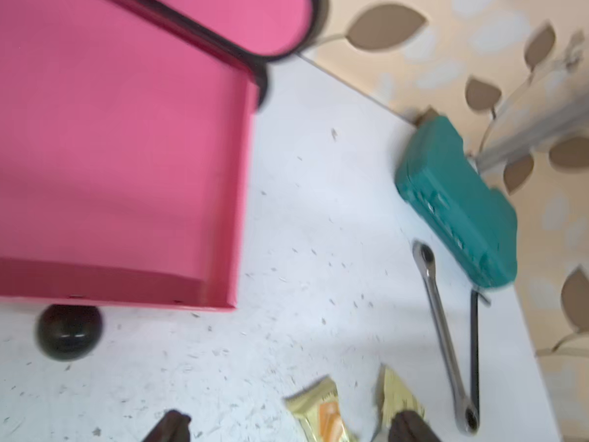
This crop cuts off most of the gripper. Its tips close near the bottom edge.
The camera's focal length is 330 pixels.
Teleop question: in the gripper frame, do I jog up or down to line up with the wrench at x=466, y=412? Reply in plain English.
In the gripper's frame, the vertical direction toward the wrench at x=466, y=412 is down.
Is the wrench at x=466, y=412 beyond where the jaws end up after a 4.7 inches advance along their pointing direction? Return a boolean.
True
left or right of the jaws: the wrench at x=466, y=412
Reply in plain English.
Relative to the gripper, the wrench at x=466, y=412 is on the right.
